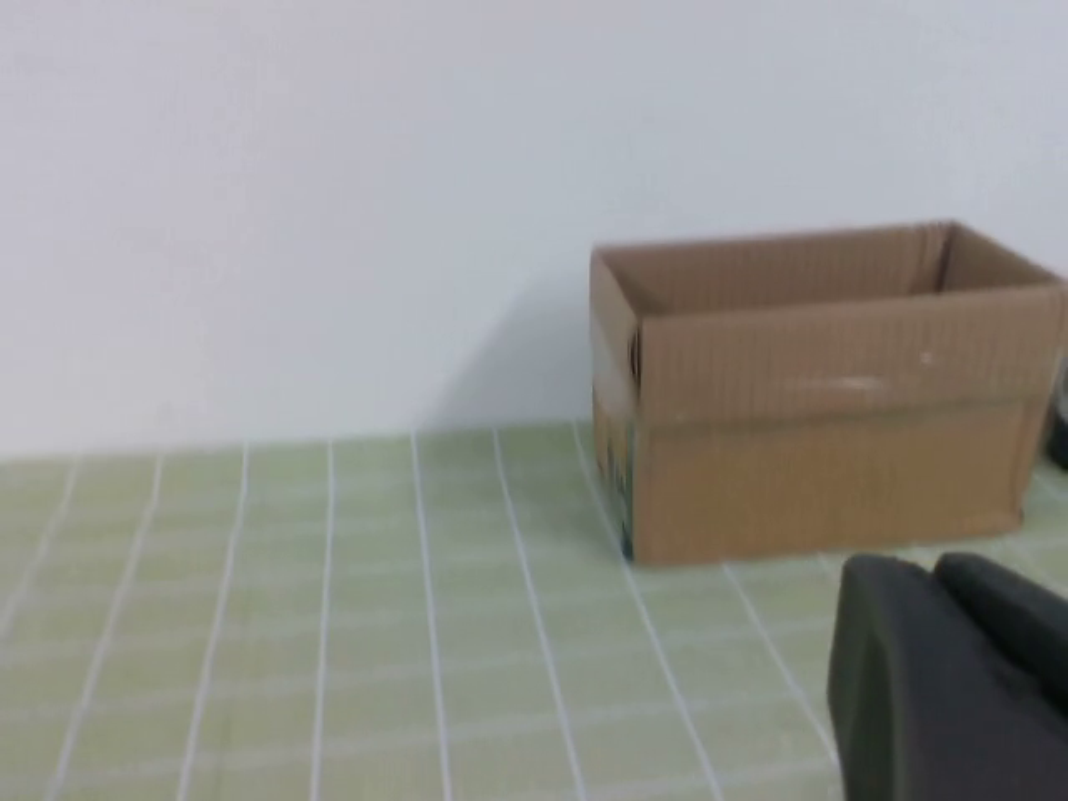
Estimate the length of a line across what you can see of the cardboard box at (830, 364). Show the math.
Physical size ≈ 16.5 cm
Edge pixels: (821, 233), (844, 547)
Size in the image = √((844 − 821)² + (547 − 233)²) = 315 px
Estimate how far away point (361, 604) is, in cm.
48.0
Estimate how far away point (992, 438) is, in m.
0.476
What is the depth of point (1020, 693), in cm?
8.0
